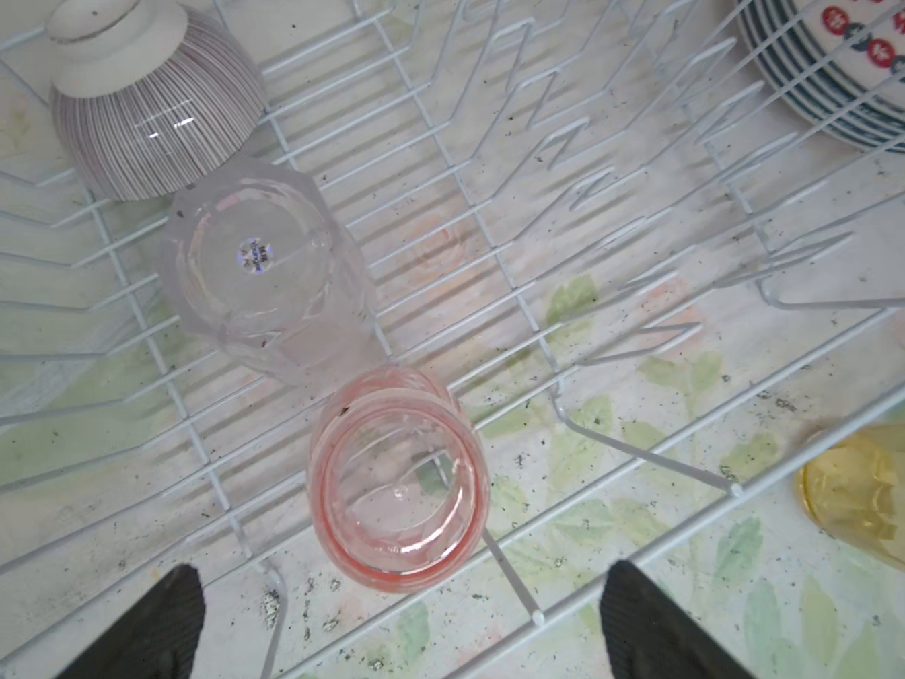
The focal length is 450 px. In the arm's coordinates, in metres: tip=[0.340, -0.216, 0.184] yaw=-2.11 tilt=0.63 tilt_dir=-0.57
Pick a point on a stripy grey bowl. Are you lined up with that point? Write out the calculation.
Stripy grey bowl: at (159, 86)
Spot straight below the gripper: (397, 527)
Gap right in the image ≈ -0.108 m
Gap up in the image ≈ 0.174 m
Image right, in the arm's axes = (cos(yaw), sin(yaw)) = (cos(-2.11), sin(-2.11)) = (-0.513, -0.858)
Image up, in the arm's axes = (-sin(yaw), cos(yaw)) = (0.858, -0.513)
Move = gap right · image right + gap up · image up = -0.108 · (-0.513, -0.858) + 0.174 · (0.858, -0.513) = (0.205, 0.003) m
Goal = tip + move = (0.340, -0.216) + (0.205, 0.003) = (0.545, -0.213) m
Length of the move = √(0.205² + 0.003²) = 0.205 m
Lined up (within 0.02 m)? 0.205 ≥ 0.02, so no
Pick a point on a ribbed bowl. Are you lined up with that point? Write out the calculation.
Ribbed bowl: at (145, 136)
Spot straight below the gripper: (397, 527)
Gap right in the image ≈ -0.116 m
Gap up in the image ≈ 0.154 m
Image right, in the arm's axes = (cos(yaw), sin(yaw)) = (cos(-2.11), sin(-2.11)) = (-0.513, -0.858)
Image up, in the arm's axes = (-sin(yaw), cos(yaw)) = (0.858, -0.513)
Move = gap right · image right + gap up · image up = -0.116 · (-0.513, -0.858) + 0.154 · (0.858, -0.513) = (0.192, 0.021) m
Goal = tip + move = (0.340, -0.216) + (0.192, 0.021) = (0.532, -0.195) m
Length of the move = √(0.192² + 0.021²) = 0.193 m
Lined up (within 0.02 m)? 0.193 ≥ 0.02, so no
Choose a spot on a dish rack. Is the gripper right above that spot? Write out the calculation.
Dish rack: at (531, 108)
Spot straight below the gripper: (397, 527)
Gap right in the image ≈ 0.091 m
Gap up in the image ≈ 0.219 m
Image right, in the arm's axes = (cos(yaw), sin(yaw)) = (cos(-2.11), sin(-2.11)) = (-0.513, -0.858)
Image up, in the arm's axes = (-sin(yaw), cos(yaw)) = (0.858, -0.513)
Move = gap right · image right + gap up · image up = 0.091 · (-0.513, -0.858) + 0.219 · (0.858, -0.513) = (0.141, -0.190) m
Goal = tip + move = (0.340, -0.216) + (0.141, -0.190) = (0.481, -0.406) m
Length of the move = √(0.141² + (-0.190)²) = 0.237 m
Lined up (within 0.02 m)? 0.237 ≥ 0.02, so no
